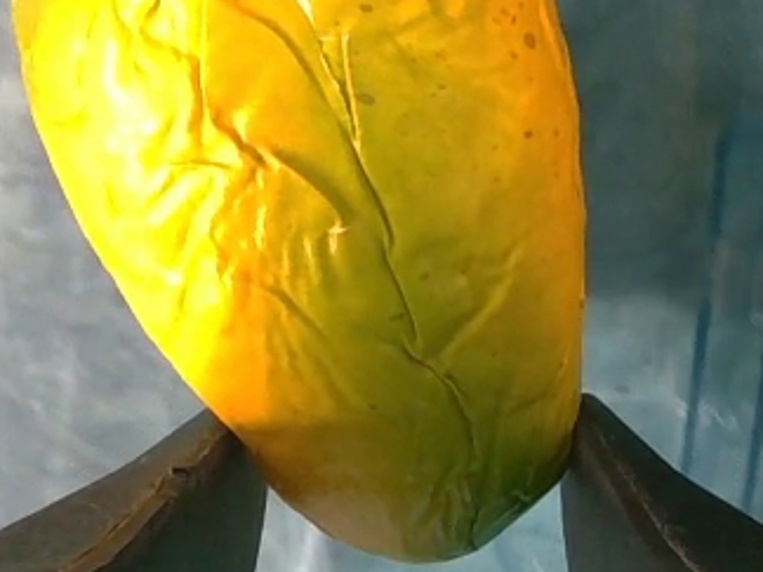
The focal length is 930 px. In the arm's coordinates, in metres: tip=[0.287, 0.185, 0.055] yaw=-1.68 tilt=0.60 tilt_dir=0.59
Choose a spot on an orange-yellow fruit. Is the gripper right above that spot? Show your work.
Orange-yellow fruit: pixel (297, 78)
Going straight down, the gripper lands at: (411, 413)
Gap right in the image ≈ 0.006 m, ignoring height (the point only appears left of the landing spot because of the viewpoint)
Gap up in the image ≈ 0.061 m
Image right, in the arm's axes = (cos(yaw), sin(yaw)) = (cos(-1.68), sin(-1.68)) = (-0.109, -0.994)
Image up, in the arm's axes = (-sin(yaw), cos(yaw)) = (0.994, -0.109)
Move = gap right × image right + gap up × image up = 0.006 × (-0.109, -0.994) + 0.061 × (0.994, -0.109) = (0.060, -0.013) m
New position = tip + move = (0.287, 0.185) + (0.060, -0.013) = (0.347, 0.172) m
Distance to move = √(0.060² + (-0.013)²) = 0.061 m
Lined up (within 0.02 m)? 0.061 ≥ 0.02, so no
